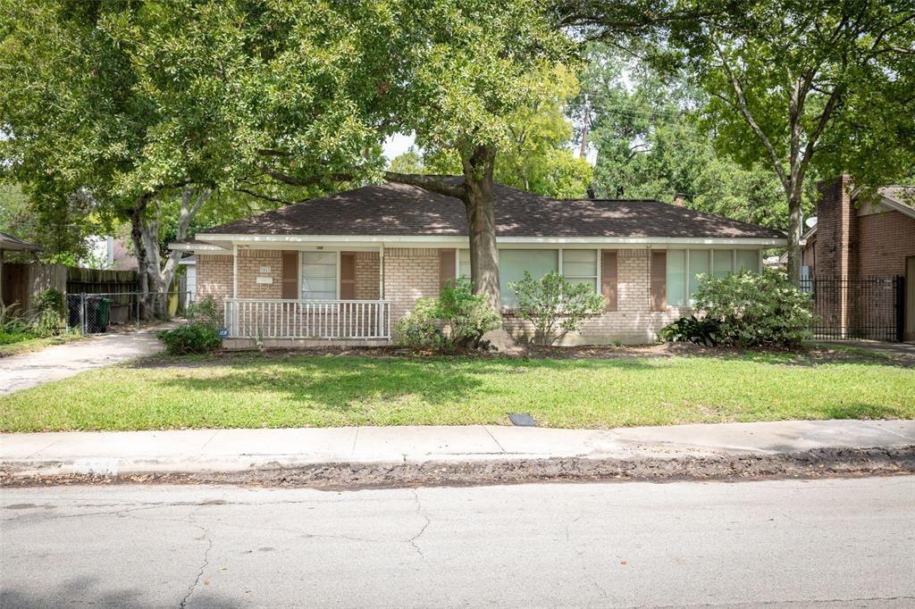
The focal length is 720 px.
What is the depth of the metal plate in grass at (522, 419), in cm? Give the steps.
Opposite edges: (509, 419), (535, 420)
Real size: about 33.4 cm
Size in pixels = sqrt((535 - 509)^2 + (420 - 419)^2) = 26 px
Depth = focal length * real size / size in pixels = 720 * 33.4 / 26 = 924.9 cm
